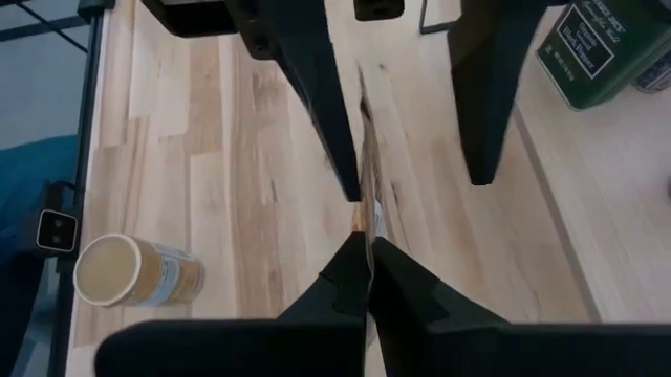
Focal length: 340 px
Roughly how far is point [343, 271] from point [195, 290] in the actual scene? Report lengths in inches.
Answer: 13.4 in
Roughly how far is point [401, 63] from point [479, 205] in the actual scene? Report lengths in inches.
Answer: 8.2 in
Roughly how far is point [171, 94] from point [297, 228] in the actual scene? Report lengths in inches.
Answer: 10.5 in
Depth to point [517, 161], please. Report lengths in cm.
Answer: 38.1 cm
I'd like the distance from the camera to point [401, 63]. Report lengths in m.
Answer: 0.441 m
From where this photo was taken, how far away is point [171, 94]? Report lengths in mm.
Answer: 465 mm
